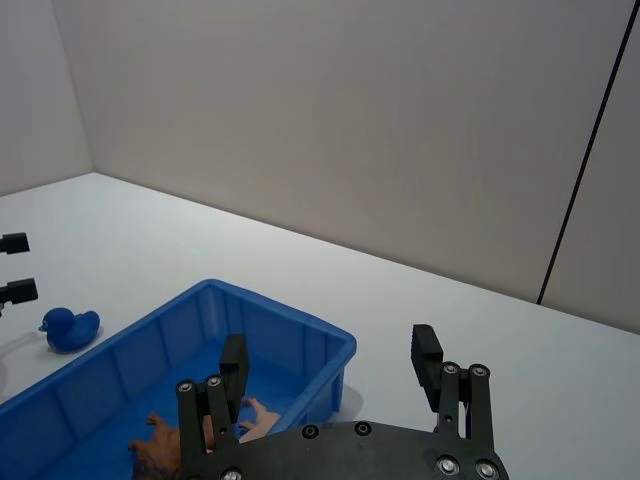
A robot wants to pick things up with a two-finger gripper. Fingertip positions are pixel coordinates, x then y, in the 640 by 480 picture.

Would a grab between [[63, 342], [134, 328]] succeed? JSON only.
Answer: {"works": false, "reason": "finger_hits_object"}

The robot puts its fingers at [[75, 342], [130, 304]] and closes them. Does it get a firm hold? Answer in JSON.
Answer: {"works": false, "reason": "slips"}

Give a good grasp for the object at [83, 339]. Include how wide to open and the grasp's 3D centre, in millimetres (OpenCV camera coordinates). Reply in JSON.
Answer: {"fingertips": [[38, 348], [106, 316]], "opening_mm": 68, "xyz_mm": [-260, 97, 416]}

